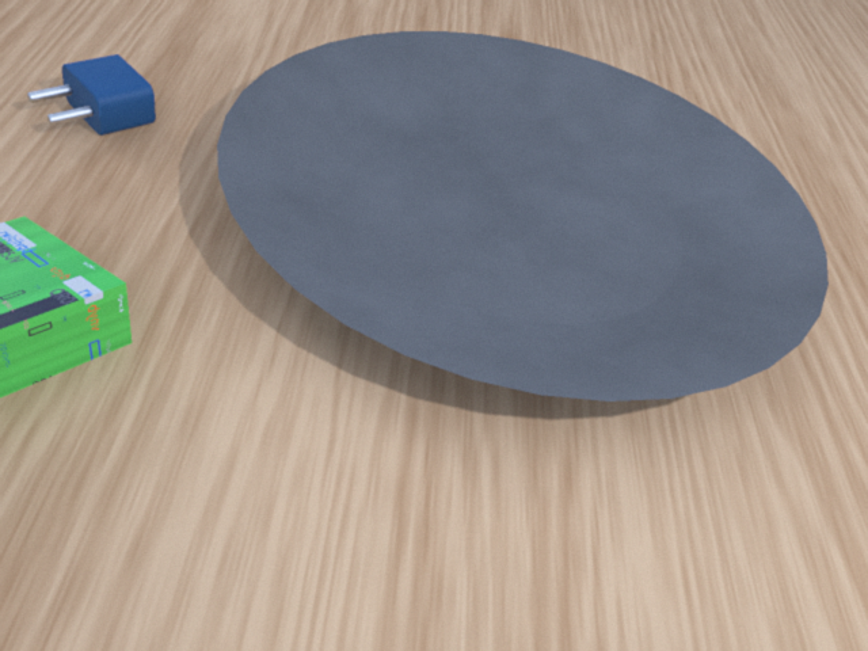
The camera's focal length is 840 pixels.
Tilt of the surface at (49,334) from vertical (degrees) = 0 deg
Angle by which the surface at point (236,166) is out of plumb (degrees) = 69 deg
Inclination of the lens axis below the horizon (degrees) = 43 deg
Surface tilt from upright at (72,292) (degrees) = 72 deg
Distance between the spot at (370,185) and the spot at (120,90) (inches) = 4 inches
